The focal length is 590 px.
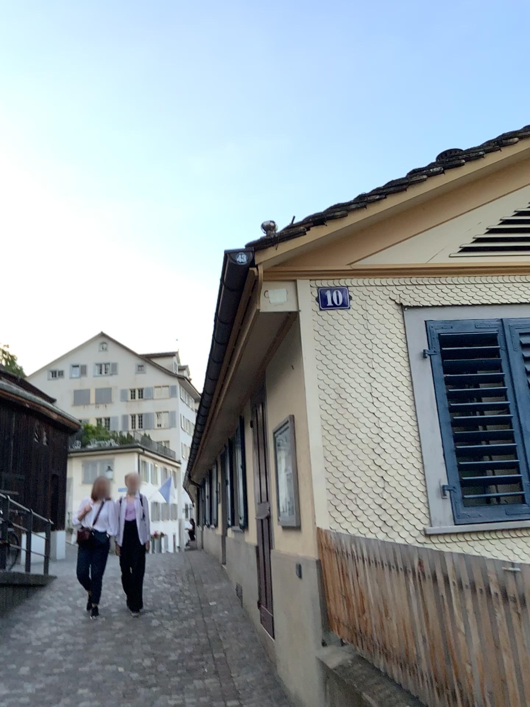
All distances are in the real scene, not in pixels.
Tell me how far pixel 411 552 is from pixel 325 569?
49.2 inches

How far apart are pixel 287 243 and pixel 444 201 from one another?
48.5 inches

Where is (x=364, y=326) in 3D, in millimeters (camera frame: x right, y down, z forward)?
(648, -129, 3801)

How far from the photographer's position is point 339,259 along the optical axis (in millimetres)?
3934

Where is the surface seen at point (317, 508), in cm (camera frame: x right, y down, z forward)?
(31, 94, 343)

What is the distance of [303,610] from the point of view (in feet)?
11.3

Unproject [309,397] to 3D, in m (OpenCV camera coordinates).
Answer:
(0.28, 0.32, 3.61)

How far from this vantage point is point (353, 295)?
12.7 ft

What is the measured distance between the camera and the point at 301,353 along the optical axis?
3695 millimetres

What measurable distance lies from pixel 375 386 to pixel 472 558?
199cm

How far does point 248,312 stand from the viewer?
418 cm

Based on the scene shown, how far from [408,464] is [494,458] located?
603 millimetres

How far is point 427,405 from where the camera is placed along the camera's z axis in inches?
144

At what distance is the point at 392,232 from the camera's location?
4020 millimetres

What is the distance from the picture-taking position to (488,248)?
399cm

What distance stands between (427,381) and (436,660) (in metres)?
1.99

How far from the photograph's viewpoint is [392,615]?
7.70ft
